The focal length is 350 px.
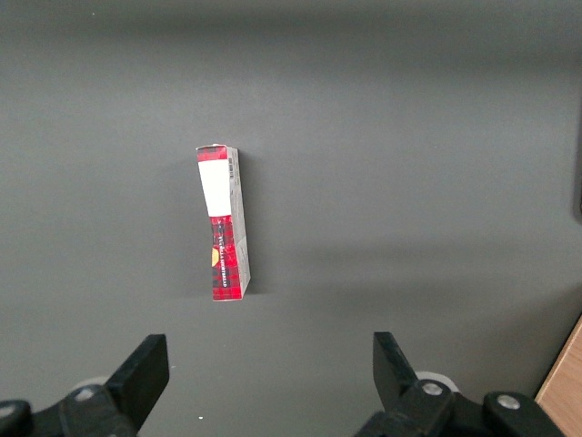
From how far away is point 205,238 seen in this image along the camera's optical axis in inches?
21.72

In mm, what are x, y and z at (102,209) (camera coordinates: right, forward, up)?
(-289, 531, 20)

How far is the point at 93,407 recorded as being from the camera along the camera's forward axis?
0.09m

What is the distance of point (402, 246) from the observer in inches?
21.42

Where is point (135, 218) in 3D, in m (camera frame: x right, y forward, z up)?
(-0.239, 0.534, 0.007)

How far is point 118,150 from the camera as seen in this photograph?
1.689ft

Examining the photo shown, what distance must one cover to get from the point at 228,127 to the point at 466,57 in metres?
0.35

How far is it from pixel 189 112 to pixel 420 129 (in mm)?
335

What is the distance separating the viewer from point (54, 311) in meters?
0.56

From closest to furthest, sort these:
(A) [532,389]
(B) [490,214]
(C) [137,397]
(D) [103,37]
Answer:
(C) [137,397]
(D) [103,37]
(B) [490,214]
(A) [532,389]

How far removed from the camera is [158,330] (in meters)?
0.59

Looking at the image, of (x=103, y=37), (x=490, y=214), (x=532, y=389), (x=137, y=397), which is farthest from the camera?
(x=532, y=389)

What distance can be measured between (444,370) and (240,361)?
35.3 centimetres

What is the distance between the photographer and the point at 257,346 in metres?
0.58

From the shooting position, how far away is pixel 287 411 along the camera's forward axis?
23.77 inches

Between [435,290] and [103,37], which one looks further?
[435,290]

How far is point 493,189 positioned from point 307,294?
324 mm

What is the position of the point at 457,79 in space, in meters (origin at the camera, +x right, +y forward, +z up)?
(0.233, 0.498, 0.204)

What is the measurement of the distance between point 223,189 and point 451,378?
1.702 feet

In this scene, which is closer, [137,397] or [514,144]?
[137,397]

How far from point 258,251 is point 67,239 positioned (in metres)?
0.29

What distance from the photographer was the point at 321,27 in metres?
0.49
